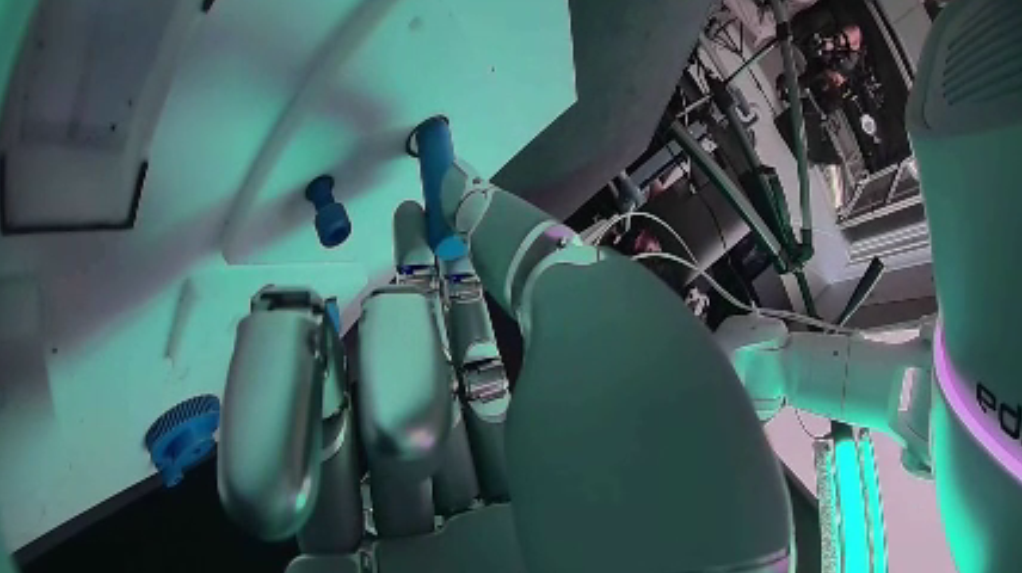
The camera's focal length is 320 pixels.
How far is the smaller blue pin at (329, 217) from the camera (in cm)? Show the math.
Physical size ≈ 2.3 cm
Opposite edges: (317, 179), (339, 245)
Size in pixels = √((339 − 317)² + (245 − 179)²) = 70 px
Distance = focal length × physical size ÷ size in pixels = 320 × 2.3 ÷ 70 = 10.5 cm
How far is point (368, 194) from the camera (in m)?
0.138
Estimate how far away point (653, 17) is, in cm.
18.4
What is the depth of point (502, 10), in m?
0.107
